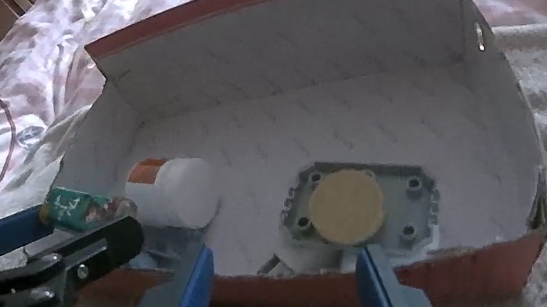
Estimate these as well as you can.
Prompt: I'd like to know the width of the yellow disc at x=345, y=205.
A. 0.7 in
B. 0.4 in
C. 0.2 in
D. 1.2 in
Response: D.

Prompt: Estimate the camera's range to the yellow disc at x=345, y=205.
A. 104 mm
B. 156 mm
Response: B.

